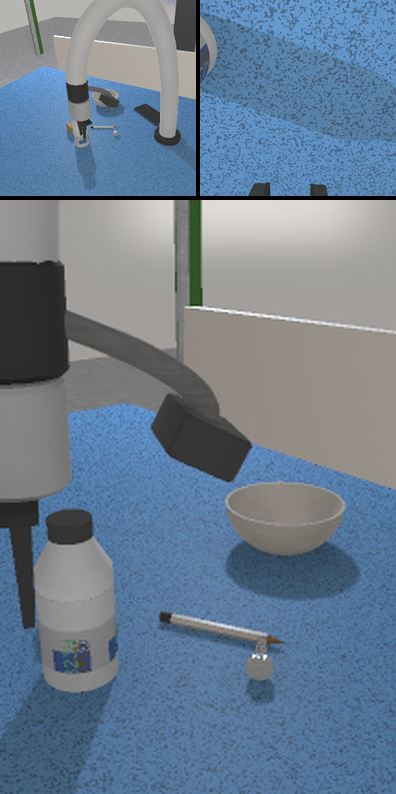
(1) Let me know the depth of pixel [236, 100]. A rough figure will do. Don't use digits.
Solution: Two hundred eleven millimetres
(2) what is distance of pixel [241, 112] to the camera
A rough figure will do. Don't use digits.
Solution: Two hundred fifteen millimetres
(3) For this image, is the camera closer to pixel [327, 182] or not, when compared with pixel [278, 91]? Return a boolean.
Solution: False
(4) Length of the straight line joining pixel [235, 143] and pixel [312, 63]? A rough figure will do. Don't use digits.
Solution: Eighty-eight millimetres
